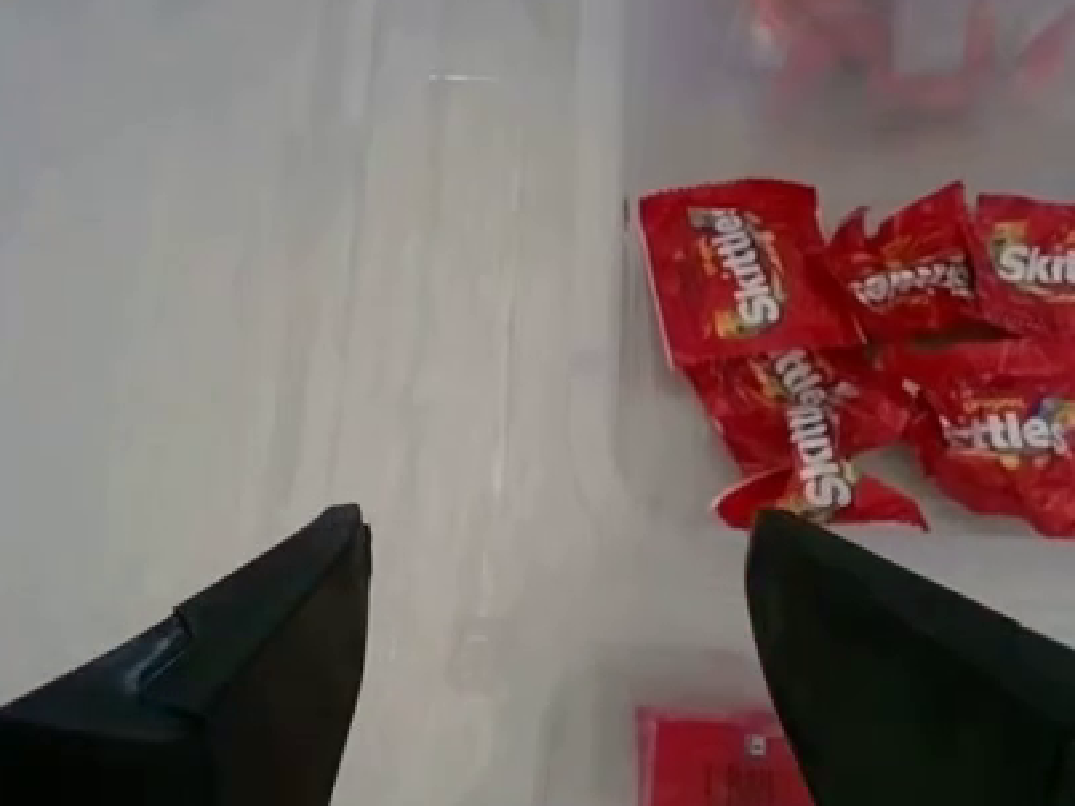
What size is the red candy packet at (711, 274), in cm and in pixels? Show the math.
Real span ≈ 6.4 cm
Edges: (651, 282), (818, 260)
Span in pixels = √((818 − 651)² + (282 − 260)²) = 168 px
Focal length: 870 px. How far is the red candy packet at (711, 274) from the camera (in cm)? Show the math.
Distance = focal length × real span ÷ span in pixels = 870 × 6.4 ÷ 168 = 33.1 cm
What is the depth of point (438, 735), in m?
0.33
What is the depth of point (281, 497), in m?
0.36
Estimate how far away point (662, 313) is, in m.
0.34
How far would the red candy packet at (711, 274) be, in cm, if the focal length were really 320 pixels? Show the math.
Distance = focal length × real span ÷ span in pixels = 320 × 6.4 ÷ 168 = 12.2 cm
